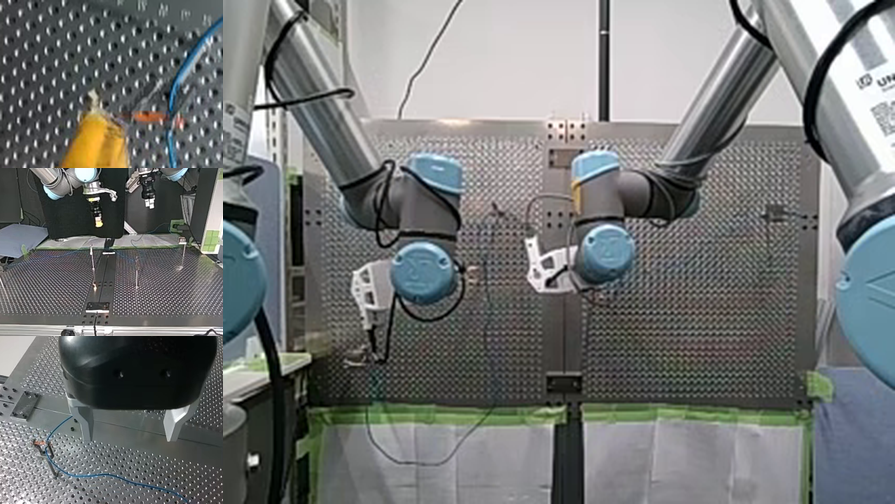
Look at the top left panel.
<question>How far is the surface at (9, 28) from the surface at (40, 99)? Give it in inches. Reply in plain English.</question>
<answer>They're about 2.9 in apart.</answer>
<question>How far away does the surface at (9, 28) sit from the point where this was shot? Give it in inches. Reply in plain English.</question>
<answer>I'd say 20.2 in.</answer>
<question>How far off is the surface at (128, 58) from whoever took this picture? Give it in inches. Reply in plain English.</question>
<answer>Roughly 18.9 in from the viewpoint.</answer>
